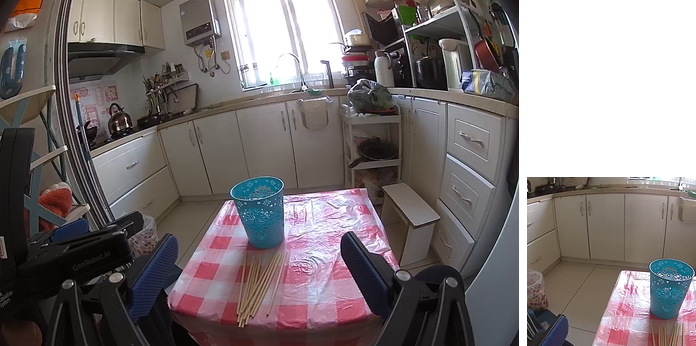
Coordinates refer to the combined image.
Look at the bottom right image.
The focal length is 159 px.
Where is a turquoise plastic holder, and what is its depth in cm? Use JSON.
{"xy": [671, 287], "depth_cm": 41.4}
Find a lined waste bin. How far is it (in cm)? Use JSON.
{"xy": [532, 290], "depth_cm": 90.8}
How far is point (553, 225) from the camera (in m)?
1.466
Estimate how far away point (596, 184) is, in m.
1.702
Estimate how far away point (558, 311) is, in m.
1.067
